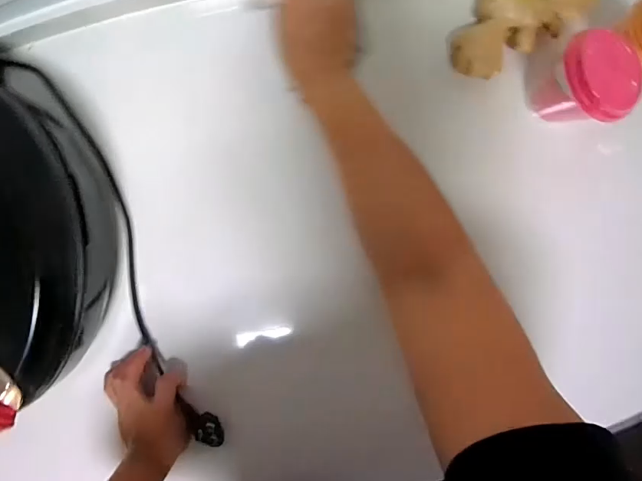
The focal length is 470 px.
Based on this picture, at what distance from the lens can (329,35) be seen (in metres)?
0.390

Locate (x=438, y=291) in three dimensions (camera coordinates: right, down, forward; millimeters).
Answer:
(84, 37, 326)

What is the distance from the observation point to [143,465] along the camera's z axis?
444 mm

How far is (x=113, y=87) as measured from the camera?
0.441m

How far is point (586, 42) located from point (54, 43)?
0.537m

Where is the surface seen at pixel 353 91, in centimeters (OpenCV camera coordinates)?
(3.1, -13.0, 39.7)

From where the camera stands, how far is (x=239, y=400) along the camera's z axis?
18.65 inches

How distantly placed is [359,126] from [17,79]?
1.294 ft

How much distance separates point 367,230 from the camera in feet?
1.239

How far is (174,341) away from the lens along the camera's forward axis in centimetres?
47.1

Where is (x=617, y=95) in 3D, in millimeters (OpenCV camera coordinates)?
(257, -113, 329)

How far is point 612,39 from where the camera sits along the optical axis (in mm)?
317

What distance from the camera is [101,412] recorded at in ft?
1.648

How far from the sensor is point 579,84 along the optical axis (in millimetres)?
335

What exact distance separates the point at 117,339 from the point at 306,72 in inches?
13.35
